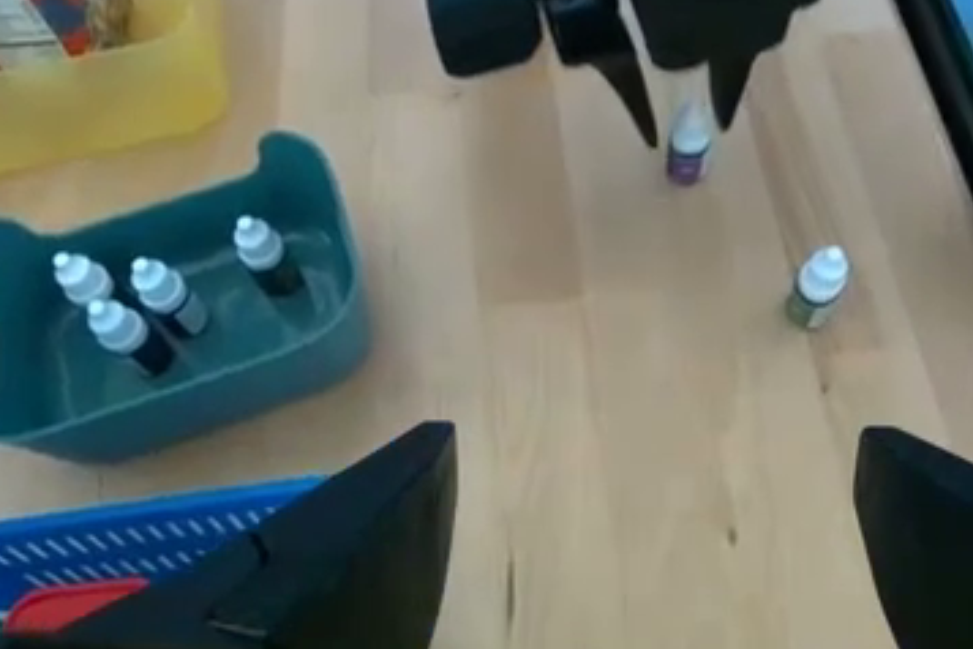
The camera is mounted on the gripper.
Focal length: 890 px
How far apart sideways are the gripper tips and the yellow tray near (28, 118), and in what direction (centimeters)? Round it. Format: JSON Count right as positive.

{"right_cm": -26}

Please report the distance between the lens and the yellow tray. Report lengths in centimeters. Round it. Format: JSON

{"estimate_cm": 40}

